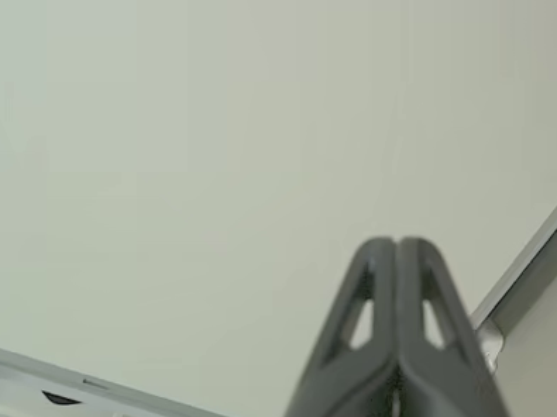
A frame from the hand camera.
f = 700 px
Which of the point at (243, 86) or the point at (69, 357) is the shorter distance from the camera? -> the point at (243, 86)
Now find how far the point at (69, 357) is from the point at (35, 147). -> That's roughly 315 mm.
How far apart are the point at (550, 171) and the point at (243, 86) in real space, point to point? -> roughly 360 mm
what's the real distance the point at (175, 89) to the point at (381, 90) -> Looks like 213 mm.
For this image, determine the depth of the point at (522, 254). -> Maybe 828 mm.
